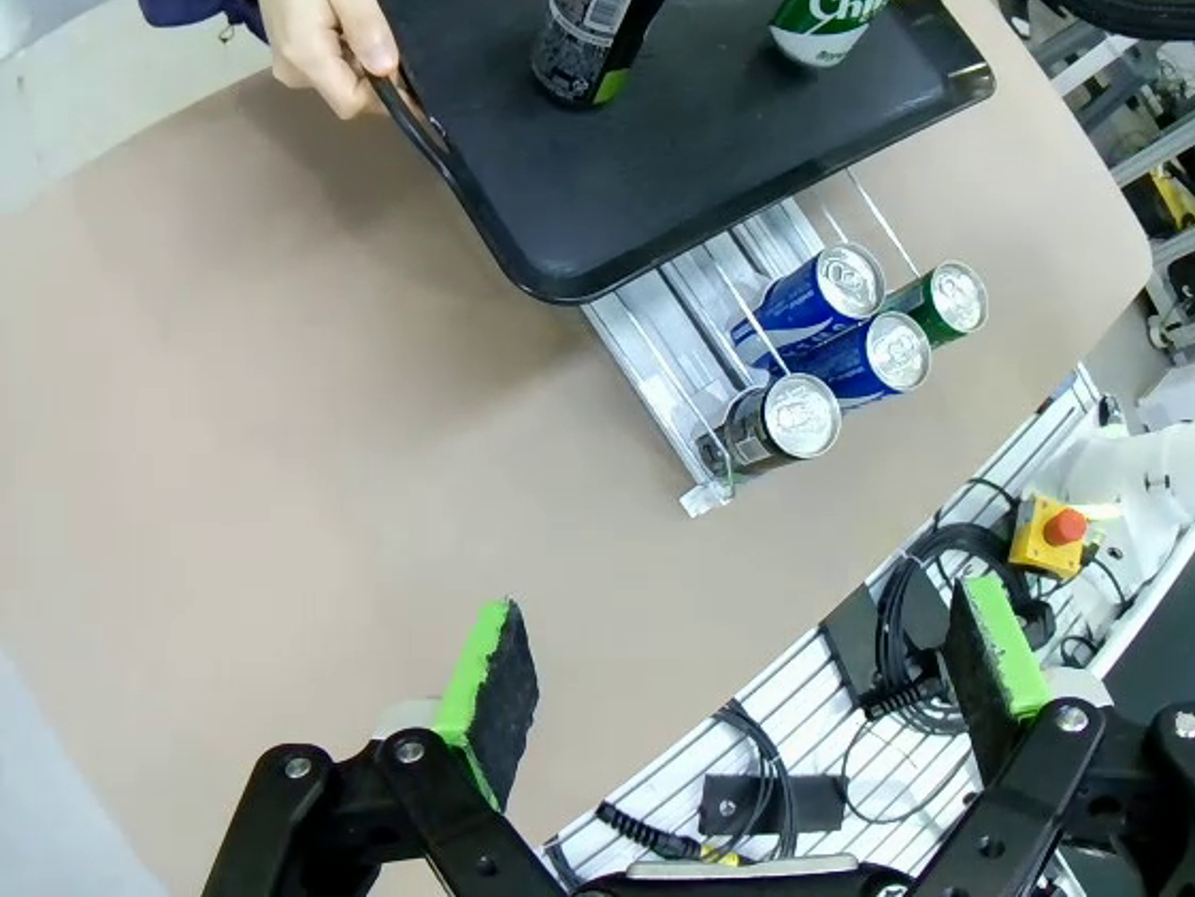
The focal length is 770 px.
Could you tell me the width of the Pepsi can near (831, 295)?
A: 107 millimetres
B: 49 millimetres
B: 49 millimetres
